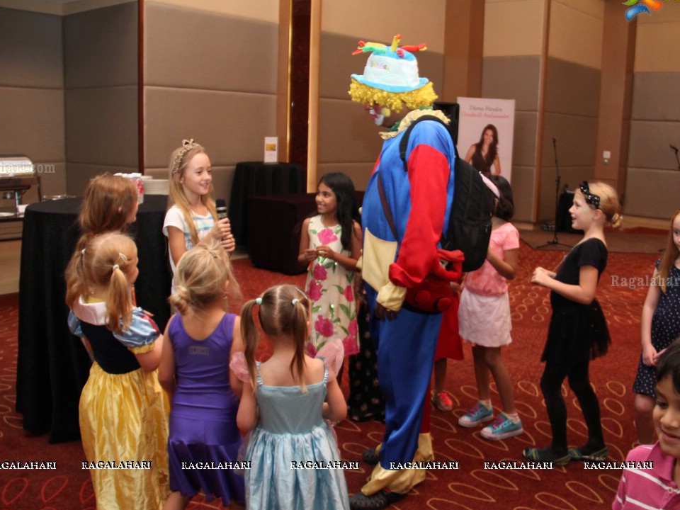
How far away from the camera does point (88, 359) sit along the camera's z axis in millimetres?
2877

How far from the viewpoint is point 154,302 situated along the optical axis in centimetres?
294

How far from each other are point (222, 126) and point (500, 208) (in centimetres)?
445

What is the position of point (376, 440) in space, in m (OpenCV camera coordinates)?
(0.16, 0.80, 2.98)

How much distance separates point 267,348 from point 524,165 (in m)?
6.49

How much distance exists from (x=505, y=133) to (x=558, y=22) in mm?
1847

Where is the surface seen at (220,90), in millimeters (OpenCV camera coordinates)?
(-1153, -1596, 6807)

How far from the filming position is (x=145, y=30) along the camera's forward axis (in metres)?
6.17

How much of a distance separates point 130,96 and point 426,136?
4.77 metres

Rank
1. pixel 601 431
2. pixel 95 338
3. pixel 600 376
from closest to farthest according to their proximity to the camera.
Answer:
pixel 95 338 → pixel 601 431 → pixel 600 376

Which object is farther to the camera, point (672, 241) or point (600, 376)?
point (600, 376)

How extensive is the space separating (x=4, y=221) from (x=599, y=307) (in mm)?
3822

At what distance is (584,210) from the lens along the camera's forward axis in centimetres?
254

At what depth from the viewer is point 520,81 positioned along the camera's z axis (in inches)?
368

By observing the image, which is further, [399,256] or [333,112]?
[333,112]

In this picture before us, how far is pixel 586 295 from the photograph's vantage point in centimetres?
251

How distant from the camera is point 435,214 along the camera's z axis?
7.32 feet

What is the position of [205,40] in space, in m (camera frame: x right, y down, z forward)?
(-1.26, -2.02, 6.61)

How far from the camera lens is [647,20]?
10.2 metres

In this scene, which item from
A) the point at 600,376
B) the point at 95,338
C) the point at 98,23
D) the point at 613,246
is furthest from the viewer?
the point at 613,246

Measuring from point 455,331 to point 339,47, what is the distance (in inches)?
207

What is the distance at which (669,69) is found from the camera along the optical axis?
10.1 m

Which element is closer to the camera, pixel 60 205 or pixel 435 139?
pixel 435 139
